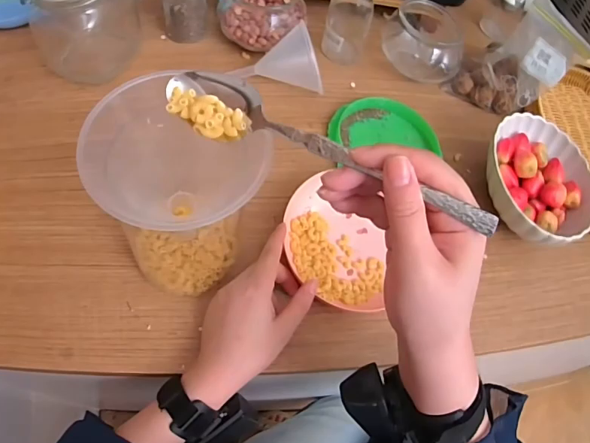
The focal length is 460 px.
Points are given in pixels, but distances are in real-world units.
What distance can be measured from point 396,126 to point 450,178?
13.01 inches

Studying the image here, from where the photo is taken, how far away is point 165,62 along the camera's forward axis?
0.537 m

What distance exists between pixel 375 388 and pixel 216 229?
0.663 feet

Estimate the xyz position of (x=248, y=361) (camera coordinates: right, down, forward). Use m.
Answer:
(-0.033, 0.110, 0.353)

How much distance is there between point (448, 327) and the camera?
220 millimetres

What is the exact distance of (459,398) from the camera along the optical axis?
0.246 m

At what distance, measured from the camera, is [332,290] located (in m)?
0.419

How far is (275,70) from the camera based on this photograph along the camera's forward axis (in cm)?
52.4

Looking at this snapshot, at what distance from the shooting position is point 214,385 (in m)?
0.341

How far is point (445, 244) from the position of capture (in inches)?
8.55

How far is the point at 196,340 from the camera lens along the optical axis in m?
0.391

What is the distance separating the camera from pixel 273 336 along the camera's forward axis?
36.4 cm

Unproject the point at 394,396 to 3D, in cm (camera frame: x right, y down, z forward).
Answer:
(7.0, 11.0, 28.2)

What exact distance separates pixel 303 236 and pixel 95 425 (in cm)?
25.6

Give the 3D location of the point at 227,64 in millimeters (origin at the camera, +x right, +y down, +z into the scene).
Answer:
(-76, -192, 542)
